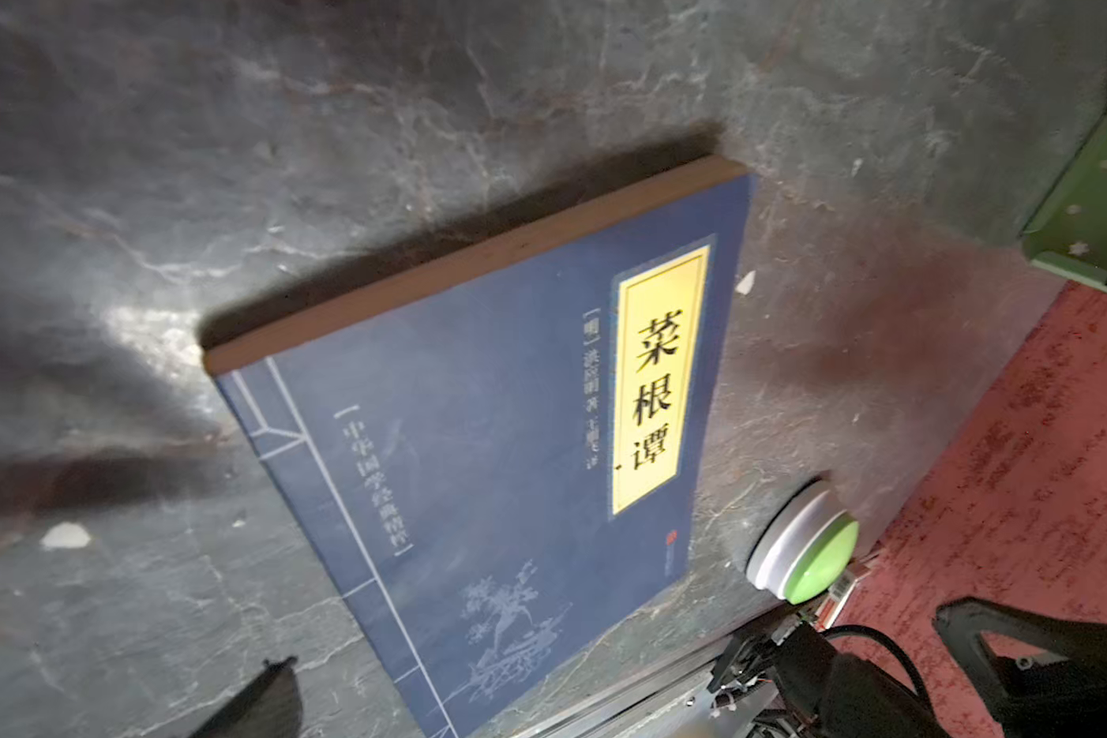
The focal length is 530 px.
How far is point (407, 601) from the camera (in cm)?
14.8
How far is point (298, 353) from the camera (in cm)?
9.6
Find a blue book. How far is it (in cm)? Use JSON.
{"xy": [471, 412], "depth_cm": 12.8}
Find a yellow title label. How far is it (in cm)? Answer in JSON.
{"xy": [661, 294], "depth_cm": 14.6}
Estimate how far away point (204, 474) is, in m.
0.106
